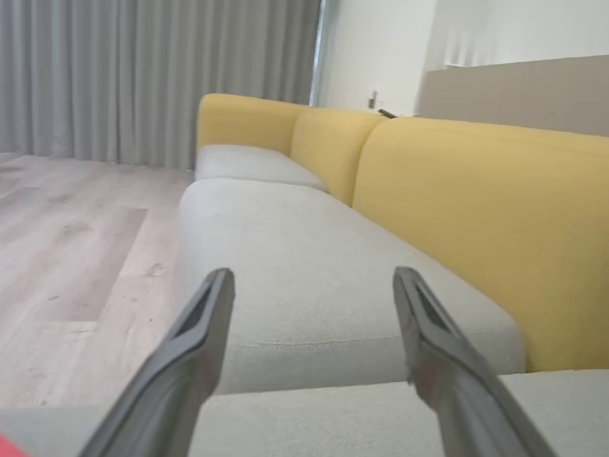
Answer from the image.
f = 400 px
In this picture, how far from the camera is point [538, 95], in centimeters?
About 117.5 cm from the camera.
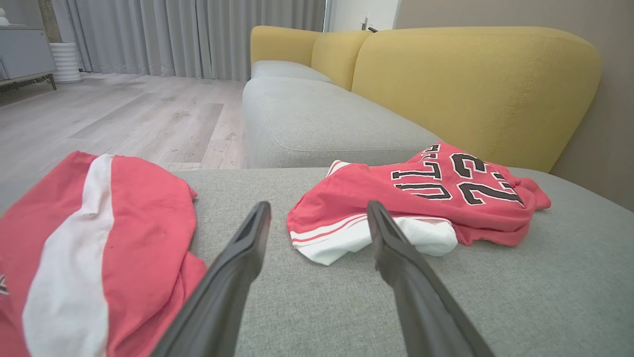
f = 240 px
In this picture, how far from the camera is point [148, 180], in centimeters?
About 25.4 cm from the camera.
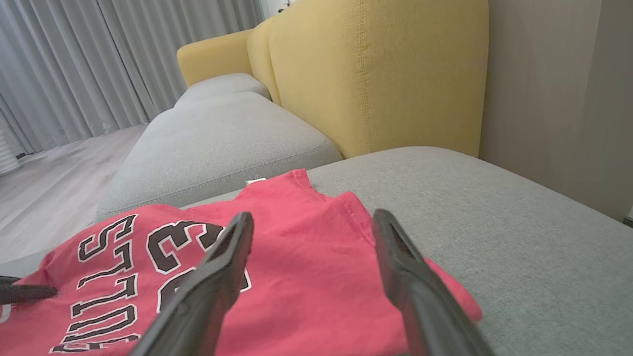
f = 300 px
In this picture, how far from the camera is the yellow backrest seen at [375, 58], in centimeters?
About 56.4 cm from the camera.
